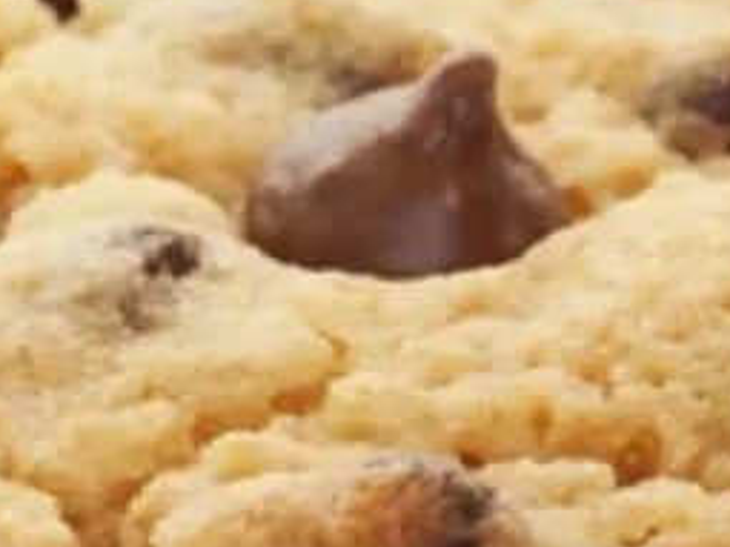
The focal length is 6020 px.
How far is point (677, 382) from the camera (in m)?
0.221
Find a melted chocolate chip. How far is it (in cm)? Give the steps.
Pixel: (405, 181)
Edges: (247, 210), (536, 161)
Size in pixels = √((536 − 247)² + (210 − 161)²) = 293 px
Physical size ≈ 1.1 cm
Depth = focal length × physical size / size in pixels = 6020 × 1.1 / 293 = 22.6 cm
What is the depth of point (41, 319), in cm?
22.0
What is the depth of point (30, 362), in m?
0.219
